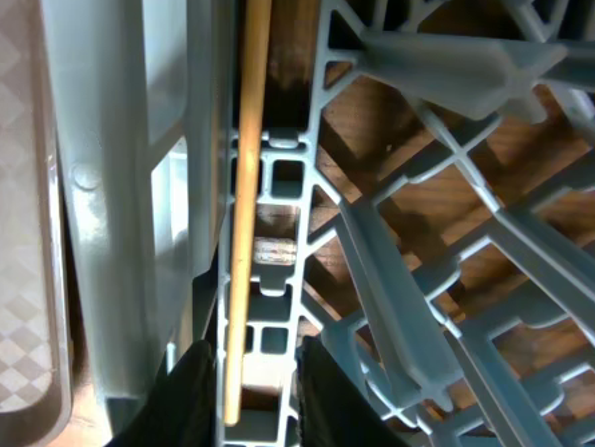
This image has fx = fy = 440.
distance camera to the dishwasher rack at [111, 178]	5.6 centimetres
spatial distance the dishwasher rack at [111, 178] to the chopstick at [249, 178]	8.6 centimetres
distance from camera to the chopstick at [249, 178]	14.1 centimetres
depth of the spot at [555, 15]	13.2 centimetres
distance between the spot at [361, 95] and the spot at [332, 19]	2.8 centimetres
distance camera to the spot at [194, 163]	9.5 centimetres
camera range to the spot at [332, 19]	13.1 centimetres
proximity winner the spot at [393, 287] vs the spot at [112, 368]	The spot at [112, 368]
